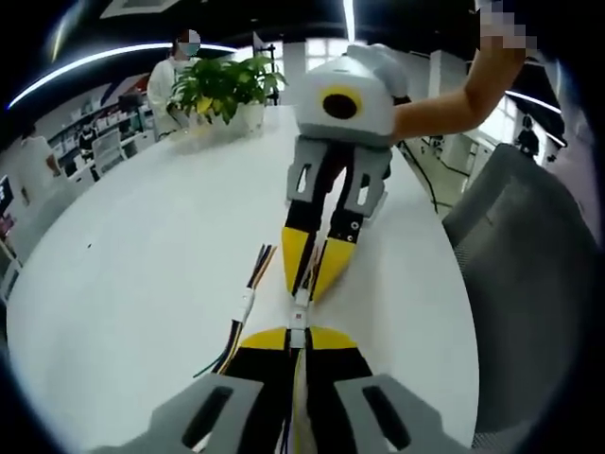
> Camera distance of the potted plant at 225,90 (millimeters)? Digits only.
470
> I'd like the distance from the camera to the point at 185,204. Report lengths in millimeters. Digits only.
300
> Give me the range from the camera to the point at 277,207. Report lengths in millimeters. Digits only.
283
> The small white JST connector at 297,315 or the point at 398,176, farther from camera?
point at 398,176
